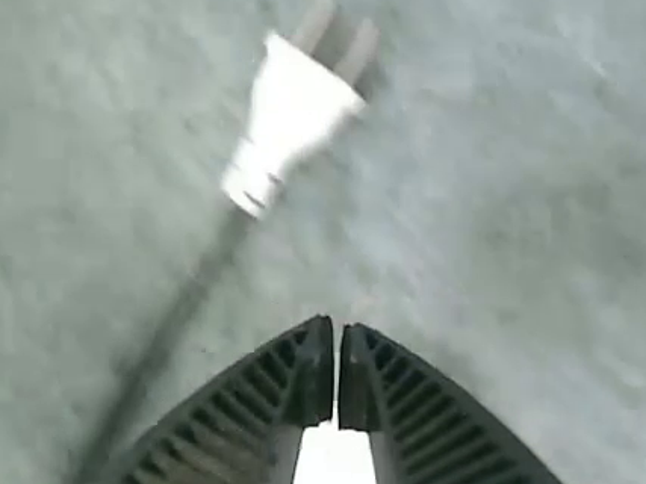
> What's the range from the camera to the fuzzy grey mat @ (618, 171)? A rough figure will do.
~158 mm.
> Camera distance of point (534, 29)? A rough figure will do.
~161 mm.
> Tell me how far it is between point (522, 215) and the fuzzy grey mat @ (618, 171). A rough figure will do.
~25 mm.
